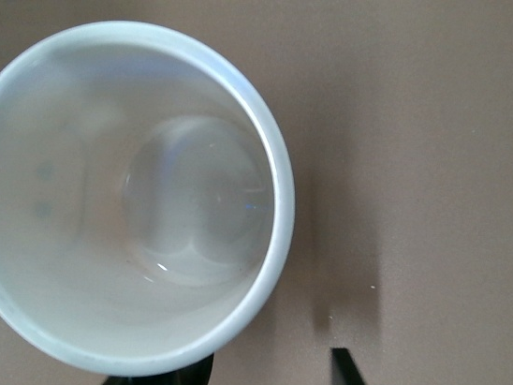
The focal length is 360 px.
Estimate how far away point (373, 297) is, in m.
0.180
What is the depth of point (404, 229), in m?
0.176
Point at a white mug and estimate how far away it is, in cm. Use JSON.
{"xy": [128, 187], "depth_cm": 18.6}
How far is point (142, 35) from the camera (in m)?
0.100
